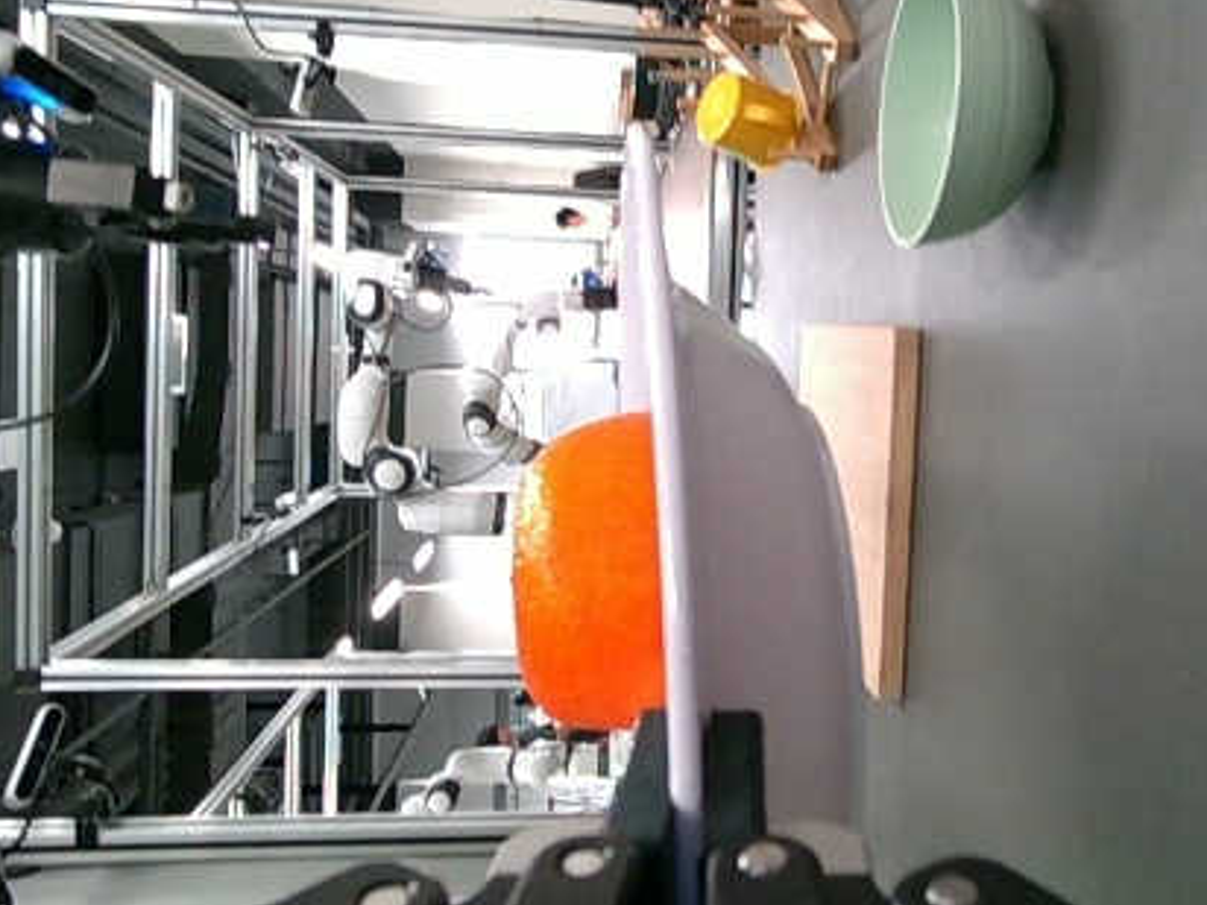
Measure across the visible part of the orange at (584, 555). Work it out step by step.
Real size: about 5.7 cm
Edges: (577, 429), (595, 730)
Size in pixels = sqrt((595 - 577)^2 + (730 - 429)^2) = 302 px
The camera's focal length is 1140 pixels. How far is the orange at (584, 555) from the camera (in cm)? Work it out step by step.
Depth = focal length * real size / size in pixels = 1140 * 5.7 / 302 = 21.5 cm
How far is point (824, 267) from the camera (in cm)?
102.3
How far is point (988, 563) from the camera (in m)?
0.575
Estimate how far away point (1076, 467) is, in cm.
47.4
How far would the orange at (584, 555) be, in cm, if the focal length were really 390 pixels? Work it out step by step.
Depth = focal length * real size / size in pixels = 390 * 5.7 / 302 = 7.4 cm
